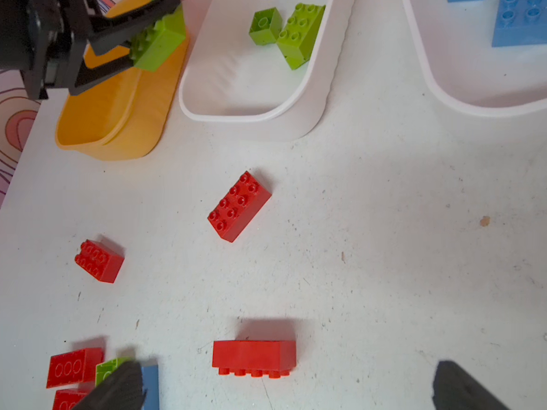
checking depth order, the red lego at 247,197 or the lime green lego at 157,42 nearer the camera? Answer: the lime green lego
Would you mind estimating how wide the red lego at 247,197 is? Answer: 3.6 cm
How long is the red lego at 247,197 at its longest point? Answer: 6.3 cm
